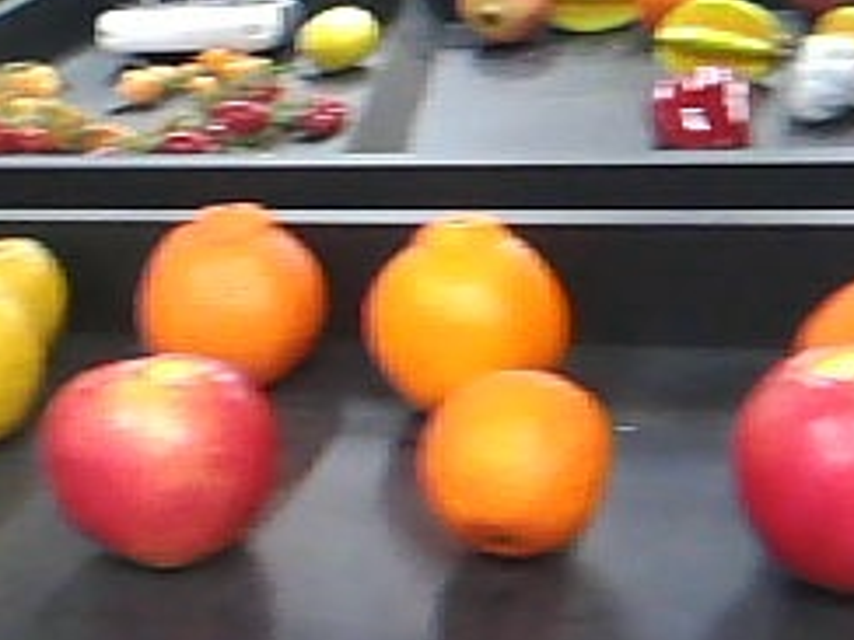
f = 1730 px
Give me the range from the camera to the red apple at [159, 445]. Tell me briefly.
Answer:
Somewhere near 704 millimeters.
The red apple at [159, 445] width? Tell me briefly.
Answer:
About 98 millimeters, judging by the image.
